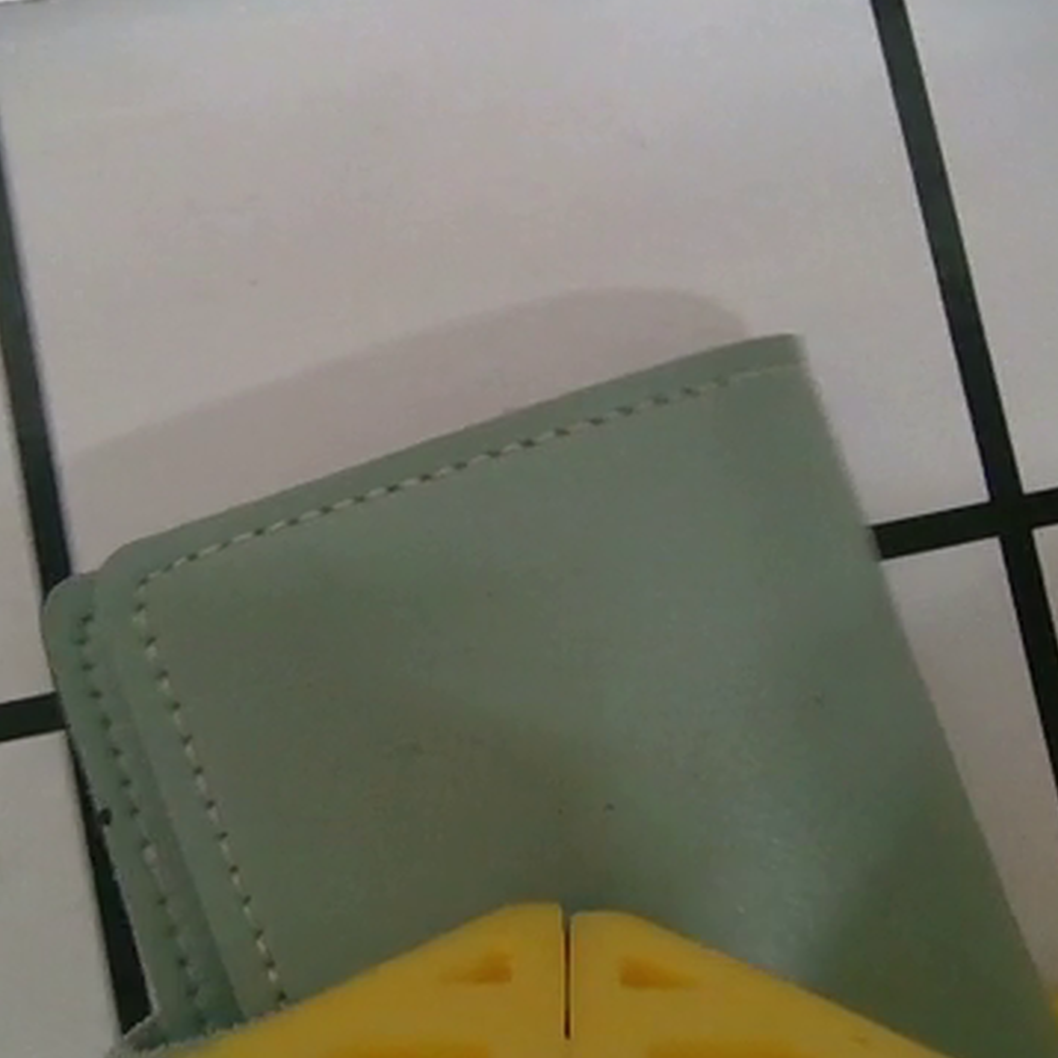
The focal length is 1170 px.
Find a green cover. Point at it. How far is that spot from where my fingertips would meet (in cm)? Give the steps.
Where the fingertips would meet: at (570, 970), depth ≈ 9.4 cm
Green cover: at (568, 654), depth ≈ 10.1 cm
Forward = object depth - fingertip depth = 10.1 - 9.4 = 0.7 cm
Right of the fingertips ≈ 0.0 cm
Down from the fingertips ≈ -2.5 cm
Straight-line distance = √(forward² + right² + down²) = √(0.7² + 0.0² + (-2.5)²) = 2.6 cm
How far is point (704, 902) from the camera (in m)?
0.100
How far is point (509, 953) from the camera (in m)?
0.083
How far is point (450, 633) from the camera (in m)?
0.101
